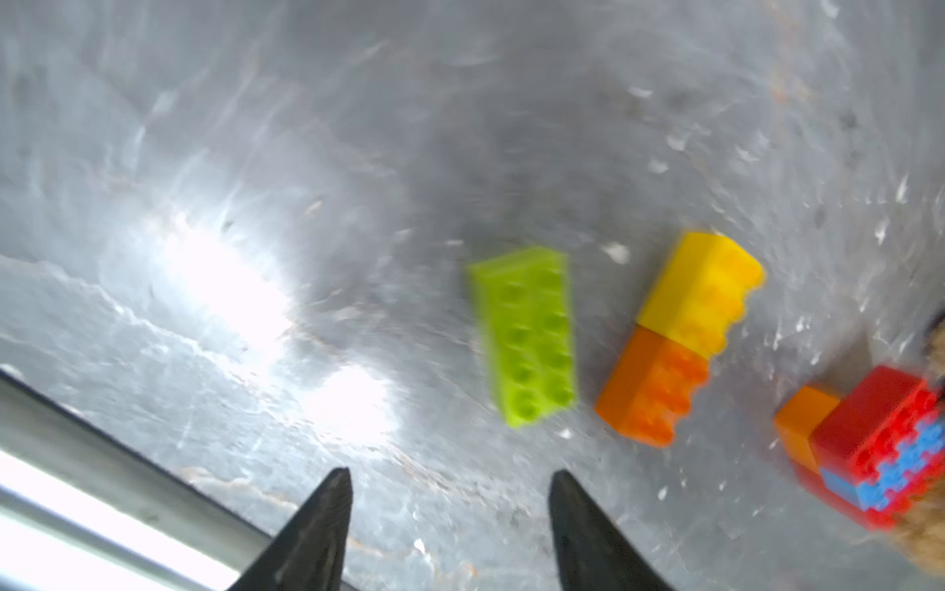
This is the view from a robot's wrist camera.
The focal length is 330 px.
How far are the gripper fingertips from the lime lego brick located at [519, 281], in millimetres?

It measures 64 mm.

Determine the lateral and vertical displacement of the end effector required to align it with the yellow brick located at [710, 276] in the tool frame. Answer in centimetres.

The gripper should go 11.2 cm to the right and 3.0 cm up.

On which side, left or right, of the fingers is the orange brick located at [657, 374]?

Looks like right.

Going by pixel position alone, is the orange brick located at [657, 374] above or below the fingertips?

The orange brick located at [657, 374] appears above the fingertips in the photo.

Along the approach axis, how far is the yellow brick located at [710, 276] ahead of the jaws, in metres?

0.074 m ahead.

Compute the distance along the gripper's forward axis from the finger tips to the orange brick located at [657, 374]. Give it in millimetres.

I'd say 63 mm.

